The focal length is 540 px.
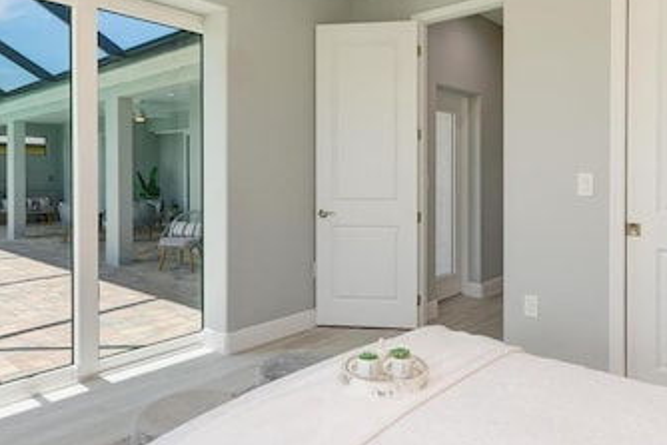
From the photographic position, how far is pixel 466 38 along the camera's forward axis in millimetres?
5006

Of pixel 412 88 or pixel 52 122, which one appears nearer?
pixel 52 122

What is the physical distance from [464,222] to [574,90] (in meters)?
2.61

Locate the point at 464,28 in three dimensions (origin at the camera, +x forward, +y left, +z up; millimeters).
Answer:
(4963, -1273, 1882)

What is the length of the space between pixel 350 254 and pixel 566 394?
2.76 meters

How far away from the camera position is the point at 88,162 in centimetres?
315

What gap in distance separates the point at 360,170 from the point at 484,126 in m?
1.86

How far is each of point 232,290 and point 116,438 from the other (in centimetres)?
131

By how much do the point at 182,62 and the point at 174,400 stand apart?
2491 mm

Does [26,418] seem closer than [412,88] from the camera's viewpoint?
Yes

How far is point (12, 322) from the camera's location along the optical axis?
343 cm

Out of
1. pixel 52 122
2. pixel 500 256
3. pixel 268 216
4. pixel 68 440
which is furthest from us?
pixel 500 256

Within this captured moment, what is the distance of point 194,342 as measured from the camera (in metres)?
3.87

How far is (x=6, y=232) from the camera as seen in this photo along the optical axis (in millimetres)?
3392

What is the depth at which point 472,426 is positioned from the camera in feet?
4.36

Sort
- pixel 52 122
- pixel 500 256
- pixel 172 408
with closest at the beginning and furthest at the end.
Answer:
pixel 172 408
pixel 52 122
pixel 500 256

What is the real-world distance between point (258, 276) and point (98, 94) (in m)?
1.61

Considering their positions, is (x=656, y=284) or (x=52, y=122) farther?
(x=52, y=122)

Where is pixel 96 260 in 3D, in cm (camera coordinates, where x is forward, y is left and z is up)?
(324, 139, -21)

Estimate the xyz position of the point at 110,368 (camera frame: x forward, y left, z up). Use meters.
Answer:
(3.40, 1.34, -0.87)

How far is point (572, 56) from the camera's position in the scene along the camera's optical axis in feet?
9.19

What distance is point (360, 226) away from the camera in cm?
417

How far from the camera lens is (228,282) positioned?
3.72m
